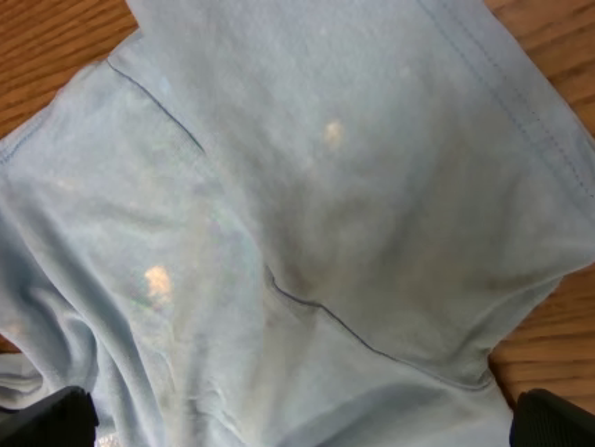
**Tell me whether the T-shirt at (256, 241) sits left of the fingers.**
Yes

